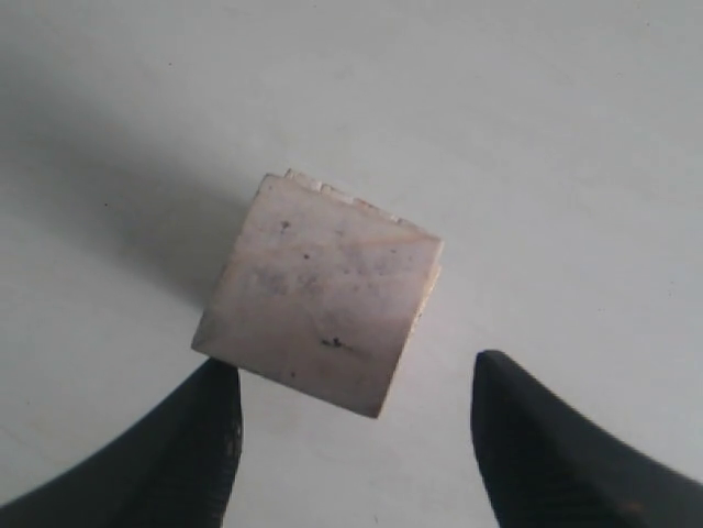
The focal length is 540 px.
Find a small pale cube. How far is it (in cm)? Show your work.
Position in the image: (327, 277)
Edge pixels: (231, 254), (410, 330)
Size in pixels = sqrt((410 - 231)^2 + (330 - 254)^2) = 194 px
Actual size: about 4.0 cm
Depth = focal length * actual size / size in pixels = 540 * 4.0 / 194 = 11.1 cm
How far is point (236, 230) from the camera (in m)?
0.344
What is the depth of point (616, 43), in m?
0.372
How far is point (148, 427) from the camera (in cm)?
8.7
